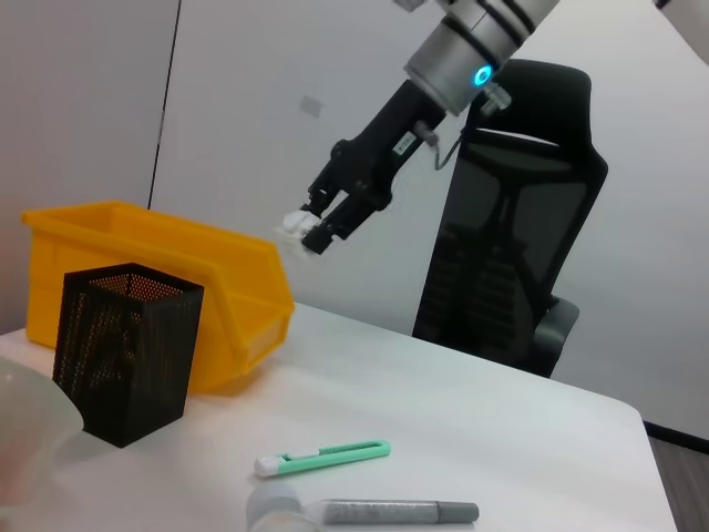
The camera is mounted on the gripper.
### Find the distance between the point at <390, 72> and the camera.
85.0 cm

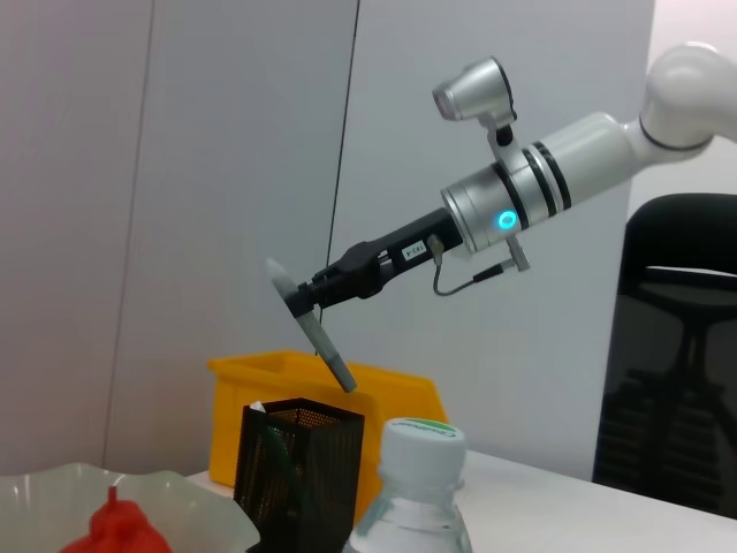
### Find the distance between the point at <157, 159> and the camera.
67.8 cm

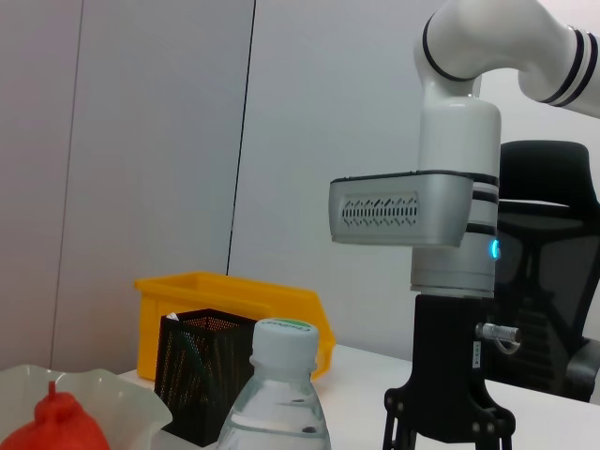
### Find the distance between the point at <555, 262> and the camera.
164.6 cm

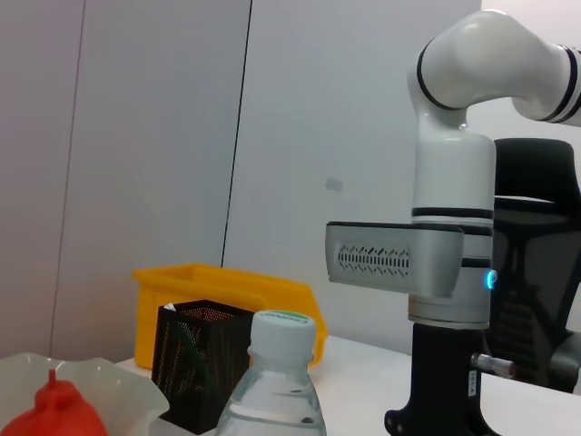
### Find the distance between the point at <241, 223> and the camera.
101.2 cm

